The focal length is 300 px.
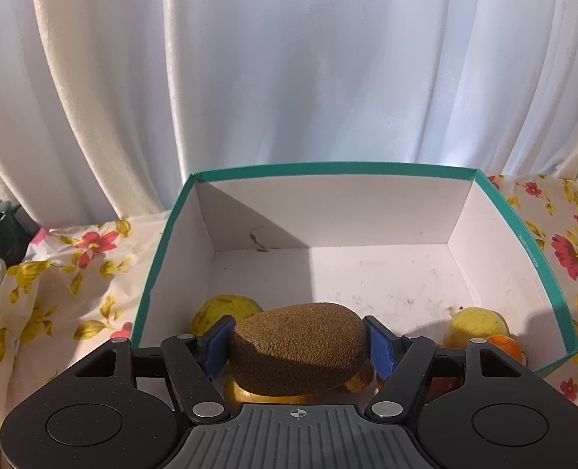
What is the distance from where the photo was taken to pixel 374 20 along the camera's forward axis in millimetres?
258

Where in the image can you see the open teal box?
(337, 169)

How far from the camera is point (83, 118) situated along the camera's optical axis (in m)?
0.252

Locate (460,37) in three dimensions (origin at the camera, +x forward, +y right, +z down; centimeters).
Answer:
(26.7, 20.4, -24.3)

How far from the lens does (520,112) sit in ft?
1.067

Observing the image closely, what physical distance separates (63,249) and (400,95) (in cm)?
49.2

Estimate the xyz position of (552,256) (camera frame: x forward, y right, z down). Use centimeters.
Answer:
(31.0, 37.5, 2.7)

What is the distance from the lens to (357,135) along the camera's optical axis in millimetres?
368

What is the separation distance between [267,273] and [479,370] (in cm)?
26.6

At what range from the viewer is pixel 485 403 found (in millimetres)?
51

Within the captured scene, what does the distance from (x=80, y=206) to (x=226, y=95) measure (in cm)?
29.5

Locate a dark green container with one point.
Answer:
[2,234]

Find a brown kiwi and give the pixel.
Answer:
(298, 348)

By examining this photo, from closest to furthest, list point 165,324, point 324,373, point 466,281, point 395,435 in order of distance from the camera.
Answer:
point 395,435 → point 324,373 → point 165,324 → point 466,281

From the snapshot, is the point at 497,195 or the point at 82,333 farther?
the point at 82,333

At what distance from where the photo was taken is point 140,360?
8.6 cm

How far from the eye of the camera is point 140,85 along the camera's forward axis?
0.274 meters

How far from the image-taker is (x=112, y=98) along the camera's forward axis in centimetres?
25.9

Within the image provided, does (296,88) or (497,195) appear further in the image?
(296,88)

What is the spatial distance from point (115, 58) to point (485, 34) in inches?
16.69

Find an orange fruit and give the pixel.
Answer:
(503,343)
